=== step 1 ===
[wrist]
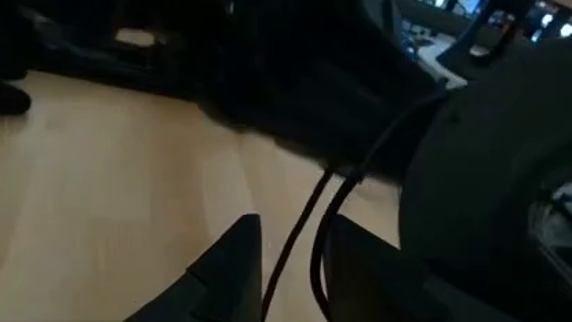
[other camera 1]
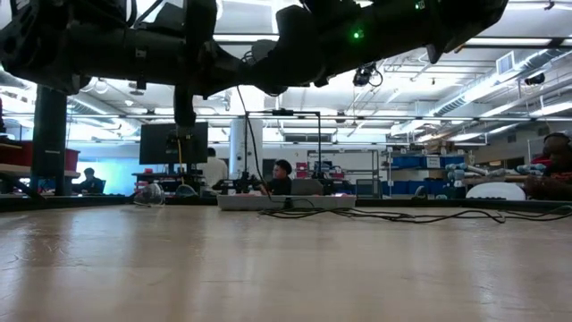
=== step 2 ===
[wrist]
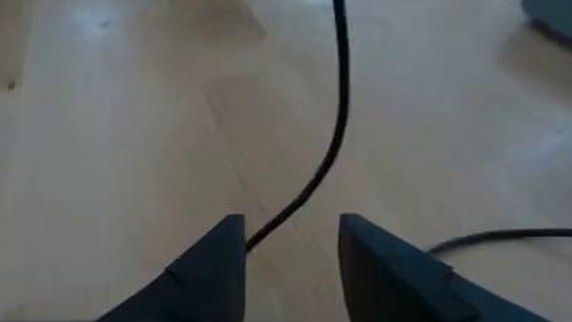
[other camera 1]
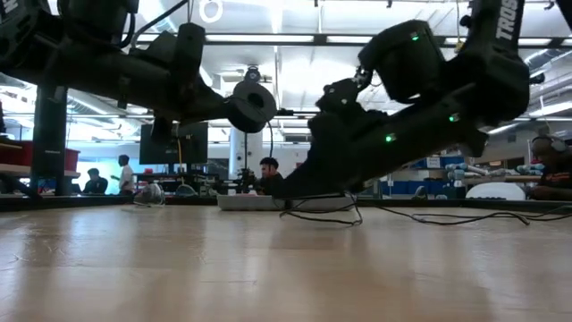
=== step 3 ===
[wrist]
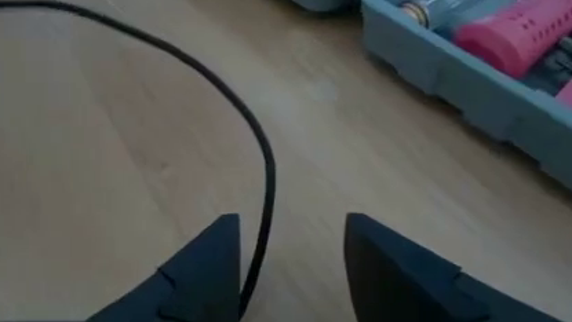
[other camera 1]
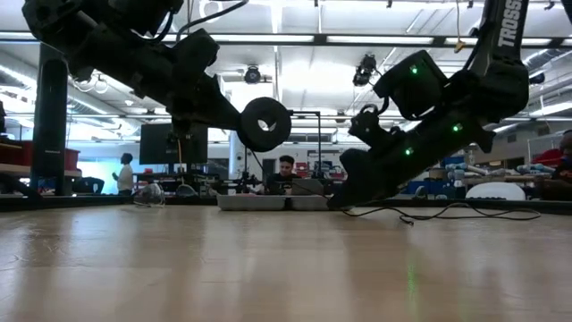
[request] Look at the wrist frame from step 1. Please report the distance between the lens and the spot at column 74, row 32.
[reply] ~8.9 centimeters
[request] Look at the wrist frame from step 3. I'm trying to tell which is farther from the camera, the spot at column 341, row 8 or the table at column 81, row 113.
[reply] The spot at column 341, row 8
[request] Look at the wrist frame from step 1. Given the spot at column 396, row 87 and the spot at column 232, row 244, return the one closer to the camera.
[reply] The spot at column 232, row 244
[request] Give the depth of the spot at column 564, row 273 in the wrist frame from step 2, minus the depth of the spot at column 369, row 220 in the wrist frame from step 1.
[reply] -29.6 centimeters
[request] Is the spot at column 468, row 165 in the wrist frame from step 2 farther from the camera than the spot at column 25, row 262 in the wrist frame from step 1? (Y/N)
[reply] N
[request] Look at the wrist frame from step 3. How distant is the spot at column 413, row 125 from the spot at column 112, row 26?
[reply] ~12.2 centimeters
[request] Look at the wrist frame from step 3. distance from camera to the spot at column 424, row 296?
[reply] ~7.0 centimeters
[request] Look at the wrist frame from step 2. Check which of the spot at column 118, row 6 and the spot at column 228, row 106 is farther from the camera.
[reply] The spot at column 118, row 6
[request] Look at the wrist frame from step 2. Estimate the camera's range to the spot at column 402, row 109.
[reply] ~18.7 centimeters
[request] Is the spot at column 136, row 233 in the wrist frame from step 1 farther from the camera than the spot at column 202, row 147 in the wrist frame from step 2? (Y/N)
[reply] Y
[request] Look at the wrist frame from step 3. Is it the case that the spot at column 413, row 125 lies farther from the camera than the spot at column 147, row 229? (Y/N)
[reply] Y
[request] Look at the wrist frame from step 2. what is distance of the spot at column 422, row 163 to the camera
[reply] ~16.4 centimeters
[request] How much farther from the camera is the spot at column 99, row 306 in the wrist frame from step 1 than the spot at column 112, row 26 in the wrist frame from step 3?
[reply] 7.4 centimeters
